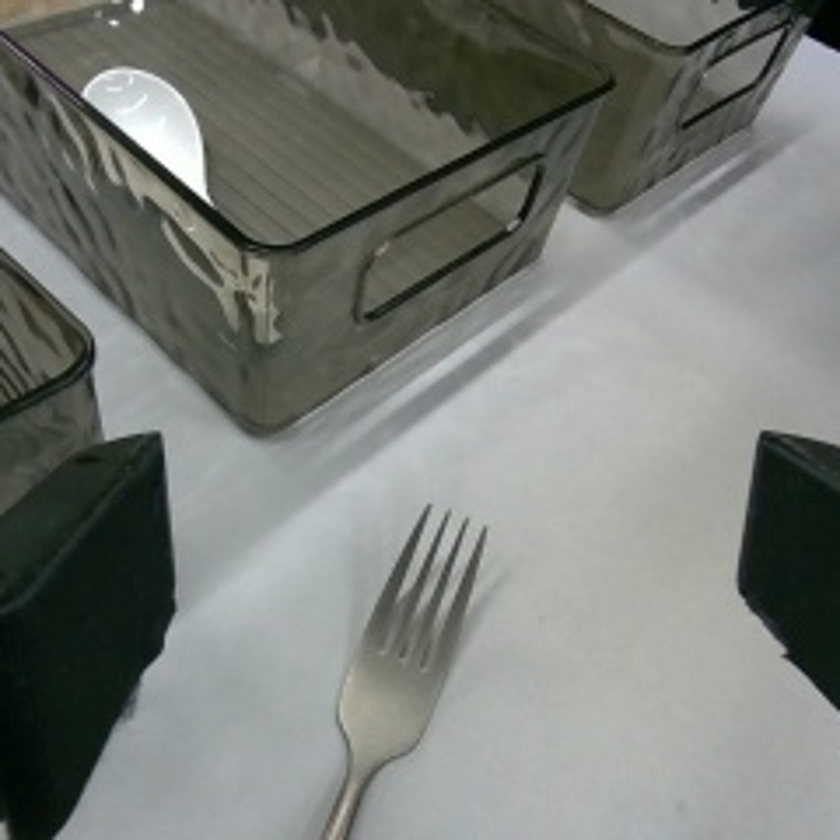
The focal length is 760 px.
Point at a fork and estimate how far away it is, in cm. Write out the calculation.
Pixel: (411, 635)
Edges: (351, 663), (436, 696)
Apparent size = sqrt((436 - 351)^2 + (696 - 663)^2) = 91 px
Physical size: about 2.3 cm
Depth = focal length * physical size / apparent size = 760 * 2.3 / 91 = 19.2 cm
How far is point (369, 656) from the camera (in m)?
0.198
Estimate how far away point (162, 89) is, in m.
0.297
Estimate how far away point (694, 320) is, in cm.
29.9
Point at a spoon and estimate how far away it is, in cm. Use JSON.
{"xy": [127, 92], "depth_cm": 29.1}
